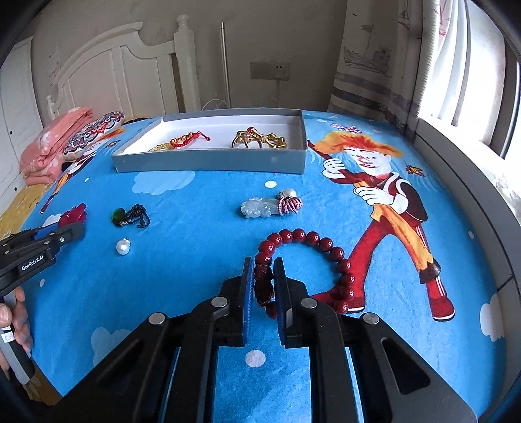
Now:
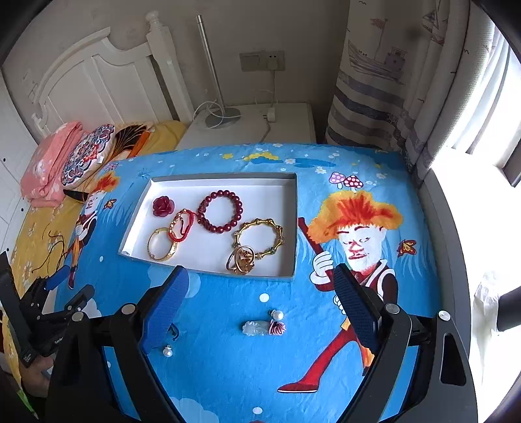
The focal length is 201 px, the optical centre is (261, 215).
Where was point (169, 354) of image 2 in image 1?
[125, 249]
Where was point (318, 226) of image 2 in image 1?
[324, 144]
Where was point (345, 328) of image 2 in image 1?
[377, 218]
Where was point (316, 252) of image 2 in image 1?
[325, 158]
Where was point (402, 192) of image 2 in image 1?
[399, 141]
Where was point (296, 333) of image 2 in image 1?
[316, 217]
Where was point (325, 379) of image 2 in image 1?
[371, 285]
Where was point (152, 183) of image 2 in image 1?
[162, 121]
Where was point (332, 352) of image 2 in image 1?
[370, 245]
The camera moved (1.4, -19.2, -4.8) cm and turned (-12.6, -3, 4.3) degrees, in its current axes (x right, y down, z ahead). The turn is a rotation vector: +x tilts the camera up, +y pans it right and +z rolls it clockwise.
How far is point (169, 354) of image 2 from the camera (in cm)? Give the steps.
Match in image 1: (125, 249)
Lens distortion: too large to triangulate
Depth ≈ 21.1 cm
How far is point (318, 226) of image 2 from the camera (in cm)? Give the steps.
Match in image 1: (324, 144)
Lens distortion: too large to triangulate
Depth ≈ 29.9 cm
